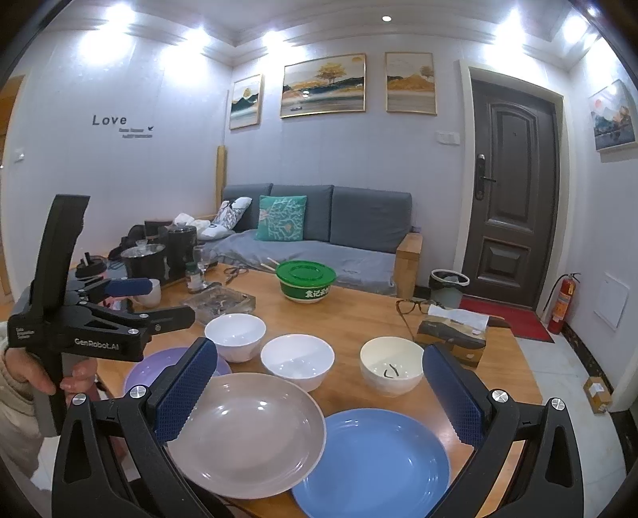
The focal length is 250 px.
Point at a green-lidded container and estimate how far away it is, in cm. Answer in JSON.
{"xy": [306, 281], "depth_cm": 66.6}
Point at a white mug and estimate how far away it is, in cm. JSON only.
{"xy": [149, 301], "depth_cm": 56.7}
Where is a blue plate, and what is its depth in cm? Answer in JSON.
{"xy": [382, 464], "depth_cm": 23.4}
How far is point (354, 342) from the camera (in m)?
0.52
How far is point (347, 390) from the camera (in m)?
0.38
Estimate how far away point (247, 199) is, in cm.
210.7
